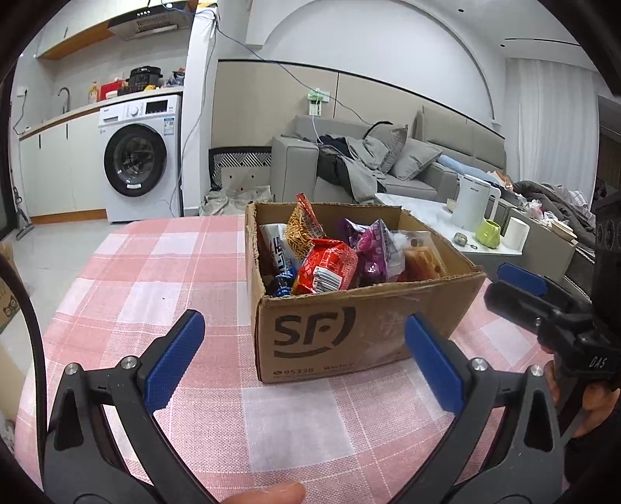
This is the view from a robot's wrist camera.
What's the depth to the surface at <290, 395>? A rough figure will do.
Roughly 22cm.
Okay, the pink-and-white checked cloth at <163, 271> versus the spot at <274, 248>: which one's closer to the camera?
The spot at <274, 248>.
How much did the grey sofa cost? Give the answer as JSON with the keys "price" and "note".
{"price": null, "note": "The photo doesn't show what the sofa cost, so I can't tell."}
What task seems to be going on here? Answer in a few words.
Packing or unpacking snack bags
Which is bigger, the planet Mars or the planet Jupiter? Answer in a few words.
Jupiter is bigger
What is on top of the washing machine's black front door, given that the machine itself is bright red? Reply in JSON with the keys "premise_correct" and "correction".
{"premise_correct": false, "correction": "The washing machine is white, not bright red; only its round door is dark."}
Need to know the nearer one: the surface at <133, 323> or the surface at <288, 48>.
The surface at <133, 323>.
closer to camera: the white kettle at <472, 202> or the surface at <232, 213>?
The white kettle at <472, 202>.
